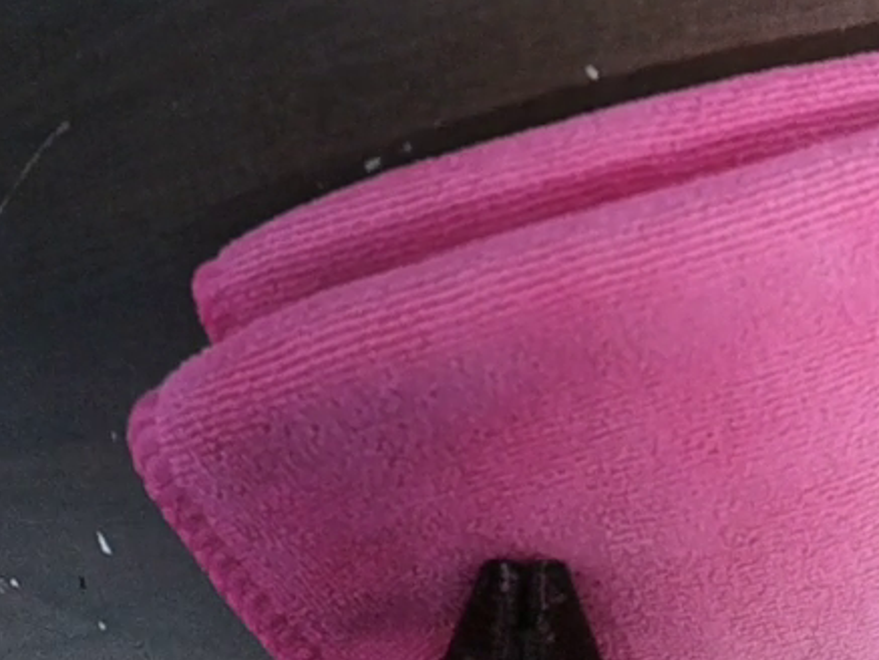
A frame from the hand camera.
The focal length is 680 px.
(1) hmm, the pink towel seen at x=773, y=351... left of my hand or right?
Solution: The answer is right.
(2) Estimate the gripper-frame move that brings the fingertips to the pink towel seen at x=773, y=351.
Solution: Shift 3.3 cm to the right, 3.9 cm up and 0.8 cm forward.
